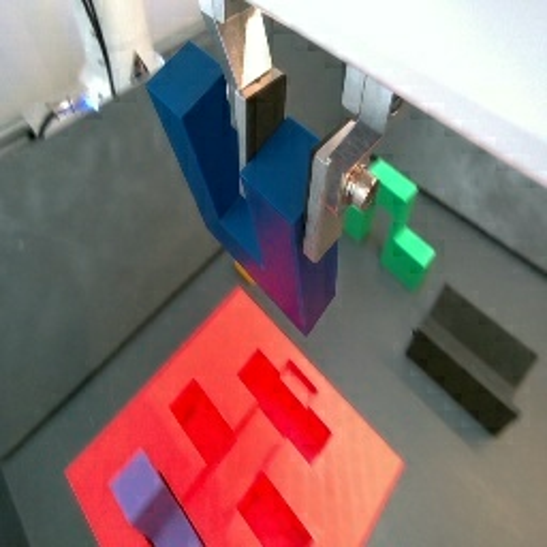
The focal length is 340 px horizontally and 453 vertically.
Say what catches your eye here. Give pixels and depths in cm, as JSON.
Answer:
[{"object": "red board", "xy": [150, 419], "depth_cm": 34.0}]

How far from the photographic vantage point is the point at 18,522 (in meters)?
0.341

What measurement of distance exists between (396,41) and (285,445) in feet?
0.999

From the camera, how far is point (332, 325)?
1.493 ft

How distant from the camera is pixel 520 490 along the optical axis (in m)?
0.358

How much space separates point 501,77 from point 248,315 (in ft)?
1.150

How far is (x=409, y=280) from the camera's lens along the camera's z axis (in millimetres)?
478

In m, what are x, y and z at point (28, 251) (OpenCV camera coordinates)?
(-0.274, -0.022, 0.382)

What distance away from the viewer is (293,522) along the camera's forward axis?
1.091 feet

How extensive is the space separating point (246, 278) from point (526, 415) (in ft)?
1.225

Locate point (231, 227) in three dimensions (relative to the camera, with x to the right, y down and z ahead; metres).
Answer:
(-0.023, -0.023, 0.217)

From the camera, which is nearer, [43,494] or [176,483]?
[176,483]

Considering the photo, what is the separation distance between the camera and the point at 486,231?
0.530 meters

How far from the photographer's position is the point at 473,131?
66 millimetres

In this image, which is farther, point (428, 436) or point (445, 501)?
point (428, 436)

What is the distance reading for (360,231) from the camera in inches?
20.35

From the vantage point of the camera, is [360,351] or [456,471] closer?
[456,471]

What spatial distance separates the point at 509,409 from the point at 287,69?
0.489 meters
